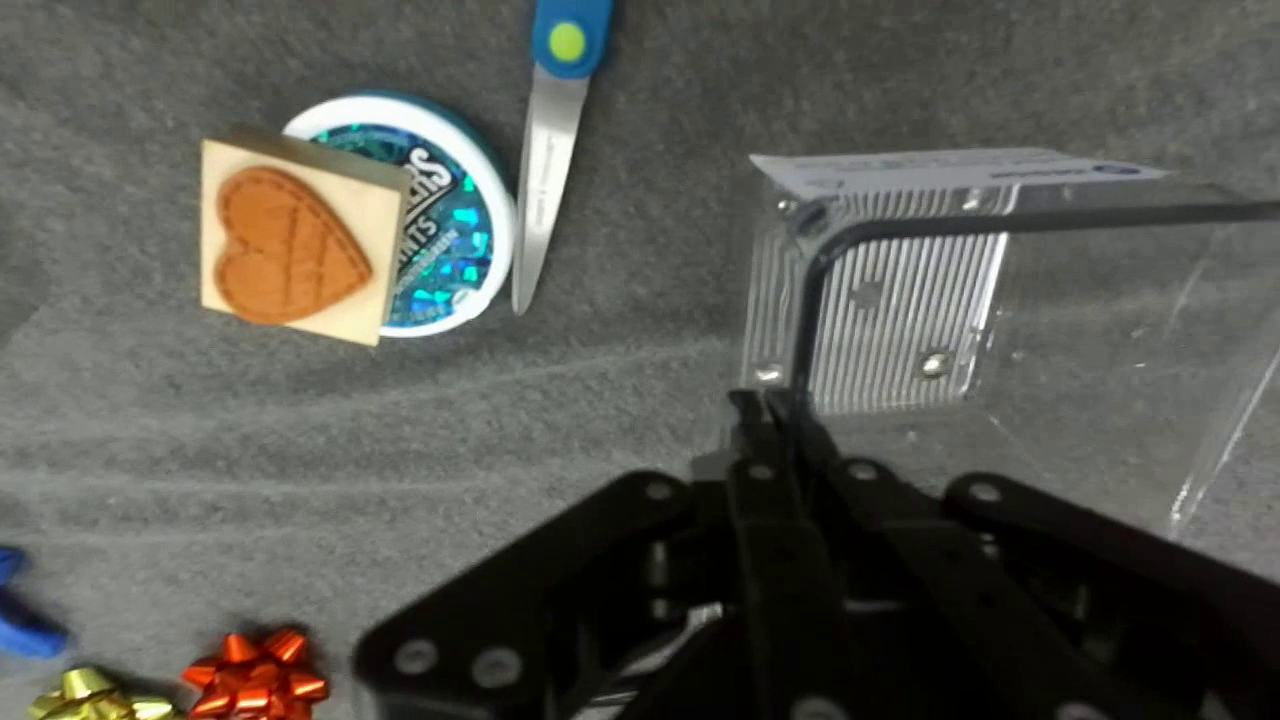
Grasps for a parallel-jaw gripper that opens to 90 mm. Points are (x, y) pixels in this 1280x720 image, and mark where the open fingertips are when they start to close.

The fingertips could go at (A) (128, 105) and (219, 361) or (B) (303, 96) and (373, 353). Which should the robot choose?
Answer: B

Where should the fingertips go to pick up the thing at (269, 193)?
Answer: [[343, 346], [359, 84]]

